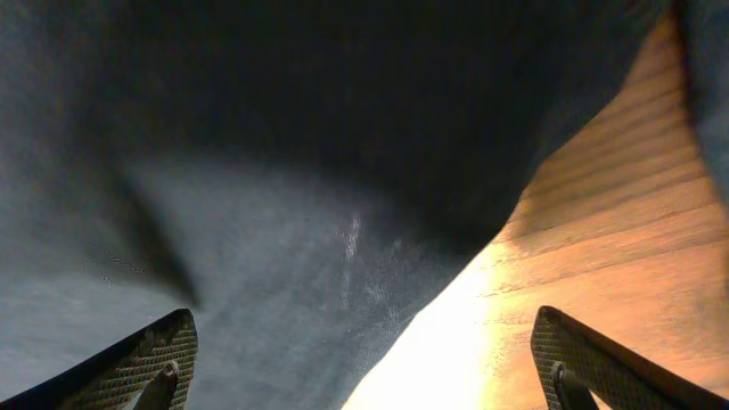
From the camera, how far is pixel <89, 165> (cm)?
10.4 centimeters.
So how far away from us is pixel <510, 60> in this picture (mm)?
85 millimeters.
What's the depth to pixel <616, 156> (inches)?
3.8 inches.
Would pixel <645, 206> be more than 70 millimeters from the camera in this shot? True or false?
True.
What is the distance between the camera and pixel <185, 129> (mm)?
98 millimeters.
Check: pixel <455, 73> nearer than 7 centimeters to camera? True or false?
False.
